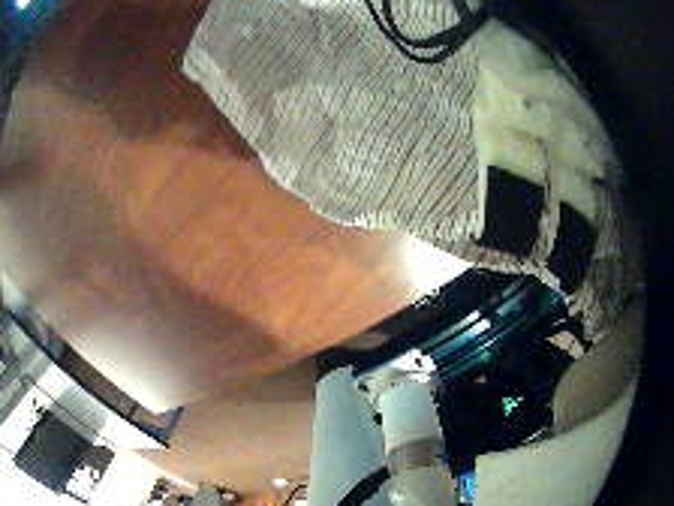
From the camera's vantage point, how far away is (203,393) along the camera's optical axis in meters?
0.298

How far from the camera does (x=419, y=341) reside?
0.353 m

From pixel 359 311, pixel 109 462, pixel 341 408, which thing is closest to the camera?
pixel 359 311

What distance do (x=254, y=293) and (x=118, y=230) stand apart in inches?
7.23

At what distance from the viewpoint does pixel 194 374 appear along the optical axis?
10.92 inches

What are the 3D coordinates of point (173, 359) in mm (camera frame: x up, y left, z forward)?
(-167, 250, 261)

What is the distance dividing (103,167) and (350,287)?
30.3 cm

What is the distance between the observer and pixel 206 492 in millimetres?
2631

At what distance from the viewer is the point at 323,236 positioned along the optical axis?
8.62 inches

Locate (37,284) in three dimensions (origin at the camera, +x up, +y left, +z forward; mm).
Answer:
(-22, 551, 169)

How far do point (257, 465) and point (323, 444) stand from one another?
7.691 feet

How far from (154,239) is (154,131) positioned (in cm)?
11.7

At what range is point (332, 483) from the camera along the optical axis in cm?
61.4

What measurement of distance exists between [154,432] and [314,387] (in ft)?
3.399

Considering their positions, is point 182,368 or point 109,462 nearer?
point 182,368

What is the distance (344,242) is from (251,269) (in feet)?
0.320

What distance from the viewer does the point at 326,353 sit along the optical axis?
47.91 inches

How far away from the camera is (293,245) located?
0.218 metres

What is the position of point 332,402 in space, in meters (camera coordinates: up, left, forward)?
(-0.721, -0.027, 0.988)

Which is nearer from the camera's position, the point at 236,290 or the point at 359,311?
the point at 236,290

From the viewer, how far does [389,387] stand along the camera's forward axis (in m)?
0.361

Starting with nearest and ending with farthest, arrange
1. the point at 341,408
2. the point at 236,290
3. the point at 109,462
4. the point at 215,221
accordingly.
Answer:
1. the point at 215,221
2. the point at 236,290
3. the point at 341,408
4. the point at 109,462
